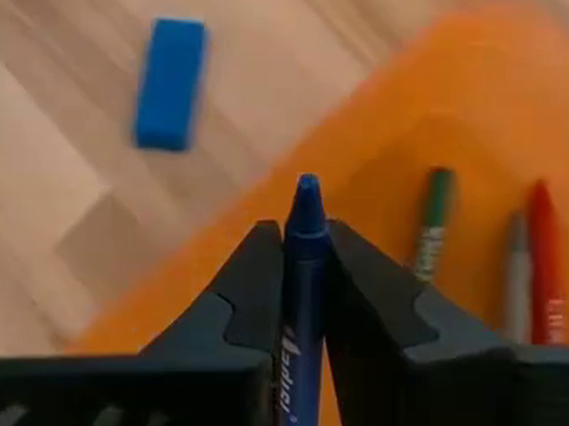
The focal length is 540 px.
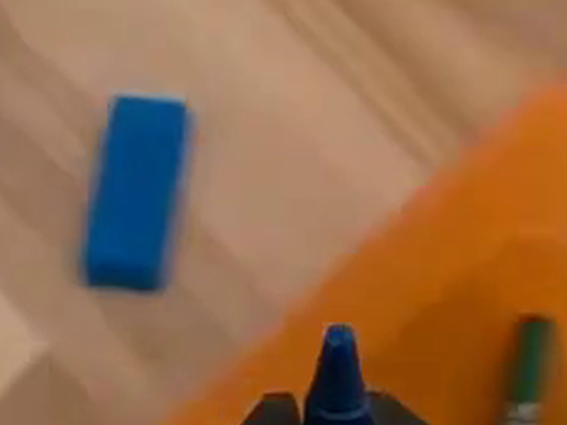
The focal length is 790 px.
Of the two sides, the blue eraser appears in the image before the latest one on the left.
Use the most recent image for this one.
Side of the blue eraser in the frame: left.
